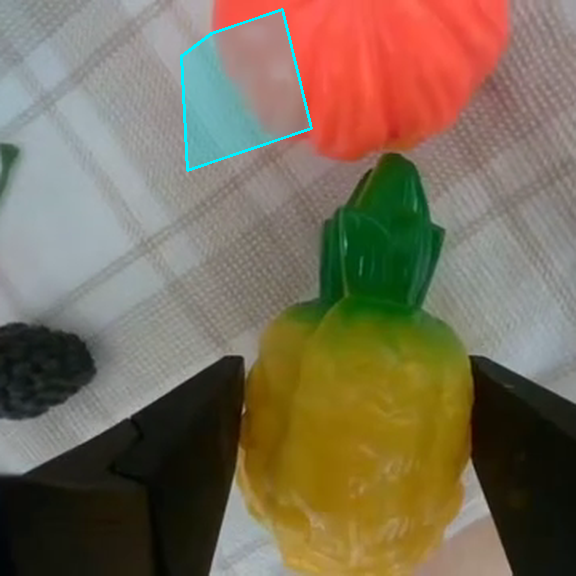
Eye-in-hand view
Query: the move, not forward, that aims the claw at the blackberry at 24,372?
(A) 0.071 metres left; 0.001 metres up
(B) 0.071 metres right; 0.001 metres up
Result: A
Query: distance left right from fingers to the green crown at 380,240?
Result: 0.003 metres right
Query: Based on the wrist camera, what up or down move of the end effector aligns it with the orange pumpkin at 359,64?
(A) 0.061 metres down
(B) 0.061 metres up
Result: B
